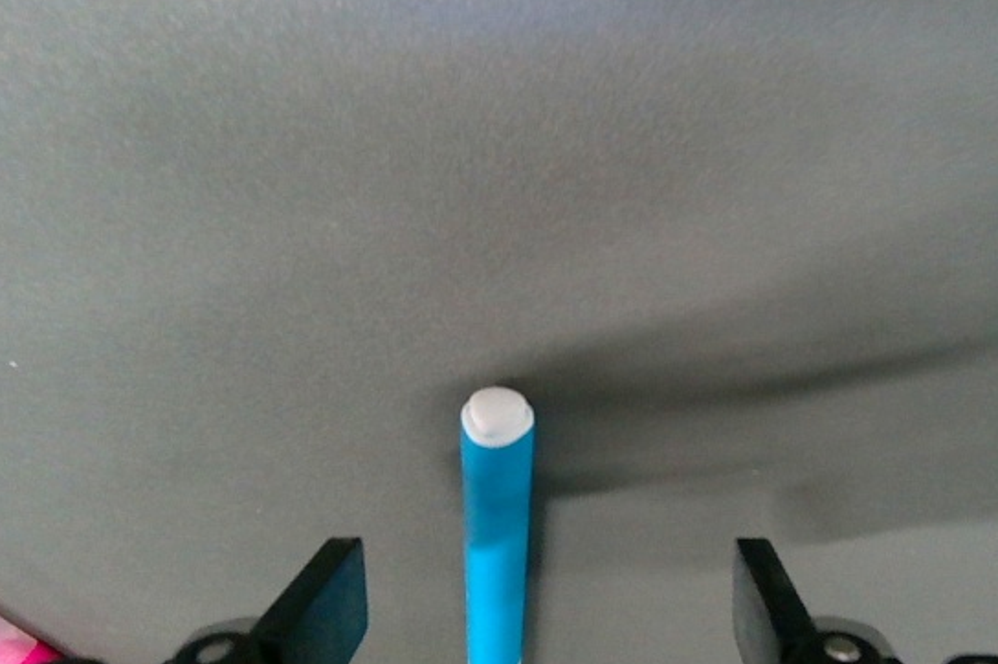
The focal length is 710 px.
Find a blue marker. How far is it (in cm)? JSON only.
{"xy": [496, 417], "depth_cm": 13.9}
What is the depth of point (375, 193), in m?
0.124
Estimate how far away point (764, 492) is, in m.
0.152
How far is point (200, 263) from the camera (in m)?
0.138
